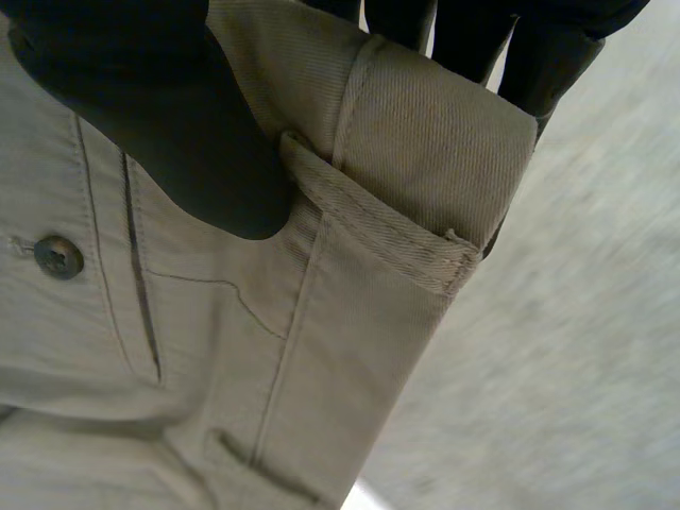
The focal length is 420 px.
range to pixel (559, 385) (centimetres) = 58.7
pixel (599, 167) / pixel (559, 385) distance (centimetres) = 31.6
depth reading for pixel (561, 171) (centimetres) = 61.8
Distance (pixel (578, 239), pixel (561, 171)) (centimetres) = 10.4
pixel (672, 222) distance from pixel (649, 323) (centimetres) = 13.7
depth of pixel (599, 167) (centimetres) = 59.6
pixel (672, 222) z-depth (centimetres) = 54.9
